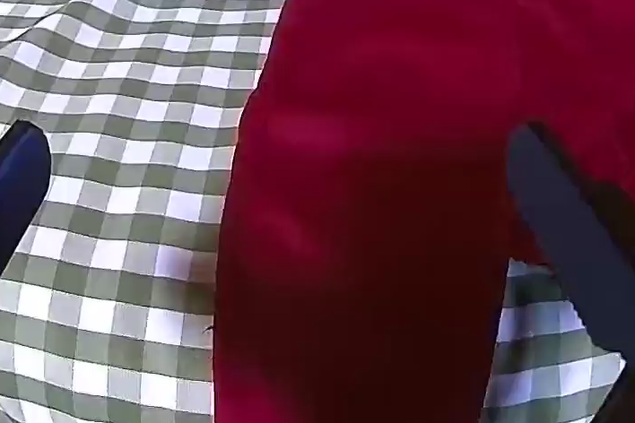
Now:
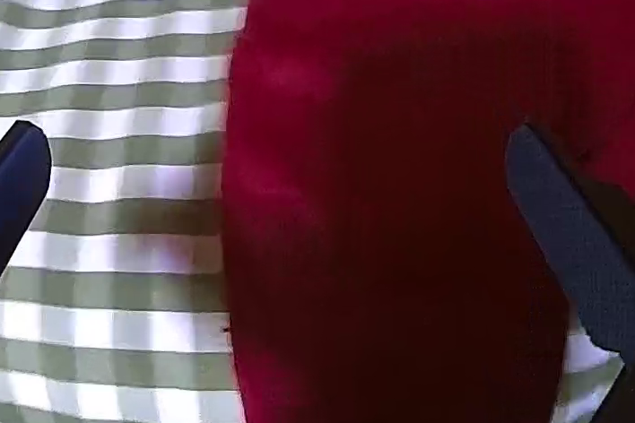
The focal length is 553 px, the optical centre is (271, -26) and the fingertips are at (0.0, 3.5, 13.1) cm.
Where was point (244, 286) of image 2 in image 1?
[233, 298]
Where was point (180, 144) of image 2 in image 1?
[193, 176]
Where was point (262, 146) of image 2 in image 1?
[262, 187]
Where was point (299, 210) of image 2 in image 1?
[290, 242]
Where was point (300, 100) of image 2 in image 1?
[299, 153]
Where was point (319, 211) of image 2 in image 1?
[308, 246]
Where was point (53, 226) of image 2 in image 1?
[74, 227]
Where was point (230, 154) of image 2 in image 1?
[234, 190]
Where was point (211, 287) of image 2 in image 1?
[204, 294]
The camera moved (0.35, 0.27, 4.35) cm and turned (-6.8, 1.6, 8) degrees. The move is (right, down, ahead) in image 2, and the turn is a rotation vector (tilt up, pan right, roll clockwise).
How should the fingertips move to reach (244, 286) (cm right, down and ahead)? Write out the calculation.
Match in image 1: (233, 298)
Lens distortion: too large to triangulate
Depth ≈ 14.2 cm
Right of the camera ≈ -0.8 cm
Down from the camera ≈ 9.1 cm
Offset = (right, down, depth) - fingertips = (-0.8, 9.1, 14.2) - (0.0, 3.5, 13.1) = (-0.8, 5.6, 1.1) cm
Would closing now pinch that exact spot? no
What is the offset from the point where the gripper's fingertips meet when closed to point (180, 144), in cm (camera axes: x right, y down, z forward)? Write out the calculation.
Match in image 1: (193, 176)
Lens distortion: too large to triangulate
Depth ≈ 20.2 cm
Right of the camera ≈ -3.5 cm
Down from the camera ≈ 6.5 cm
Offset = (right, down, depth) - fingertips = (-3.5, 6.5, 20.2) - (0.0, 3.5, 13.1) = (-3.5, 3.0, 7.1) cm
Would closing now pinch that exact spot? no
